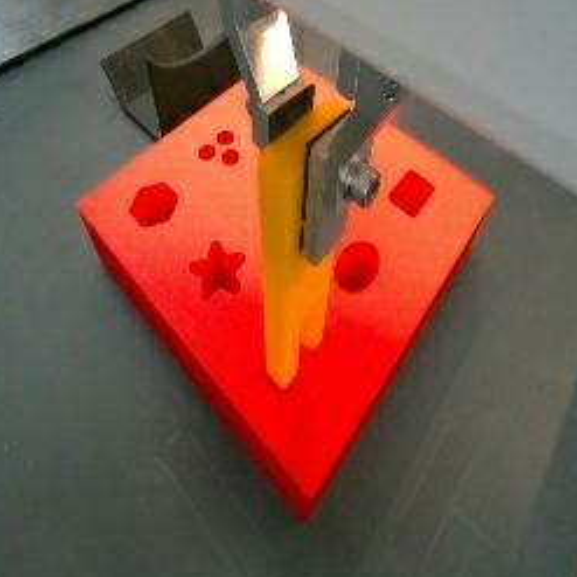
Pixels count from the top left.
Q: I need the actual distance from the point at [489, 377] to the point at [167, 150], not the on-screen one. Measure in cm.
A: 28.4 cm
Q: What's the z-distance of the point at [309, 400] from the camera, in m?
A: 0.209 m
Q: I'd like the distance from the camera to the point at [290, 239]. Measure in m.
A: 0.130 m
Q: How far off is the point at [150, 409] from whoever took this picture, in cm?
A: 25.0 cm
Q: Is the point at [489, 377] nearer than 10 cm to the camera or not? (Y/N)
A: N
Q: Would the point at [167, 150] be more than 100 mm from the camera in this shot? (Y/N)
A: Y
